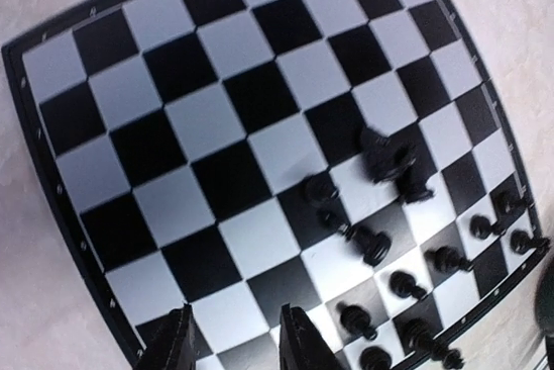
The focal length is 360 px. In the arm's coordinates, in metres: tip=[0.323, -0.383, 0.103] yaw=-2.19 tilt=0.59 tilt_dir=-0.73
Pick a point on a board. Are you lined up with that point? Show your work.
Board: pixel (181, 100)
Going straight down, the gripper lands at: (224, 268)
Error right in the picture ≈ -0.021 m
Error up in the picture ≈ 0.085 m
Picture right, in the arm's axes = (cos(yaw), sin(yaw)) = (cos(-2.19), sin(-2.19)) = (-0.580, -0.814)
Picture up, in the arm's axes = (-sin(yaw), cos(yaw)) = (0.814, -0.580)
Move = error right × picture right + error up × picture up = -0.021 × (-0.580, -0.814) + 0.085 × (0.814, -0.580) = (0.081, -0.032) m
Goal = tip + move = (0.323, -0.383) + (0.081, -0.032) = (0.404, -0.415) m
Distance to move = √(0.081² + (-0.032)²) = 0.087 m
Lined up (within 0.02 m)? 0.087 ≥ 0.02, so no
